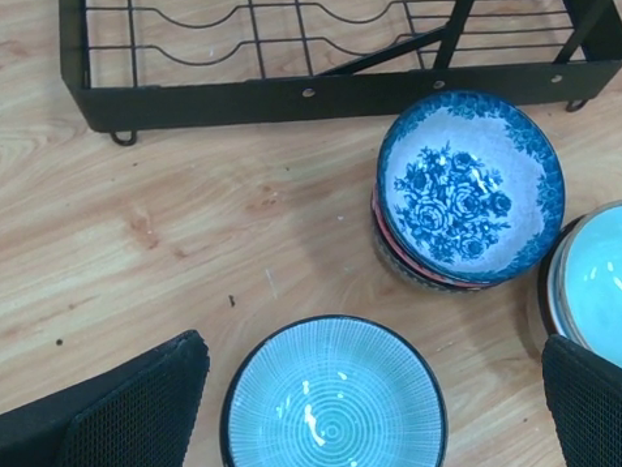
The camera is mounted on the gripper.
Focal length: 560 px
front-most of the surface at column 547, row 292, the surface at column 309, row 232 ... surface at column 547, row 292
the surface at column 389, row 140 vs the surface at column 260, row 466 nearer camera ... surface at column 260, row 466
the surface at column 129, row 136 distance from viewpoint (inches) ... 17.2
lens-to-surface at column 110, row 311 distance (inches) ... 15.2
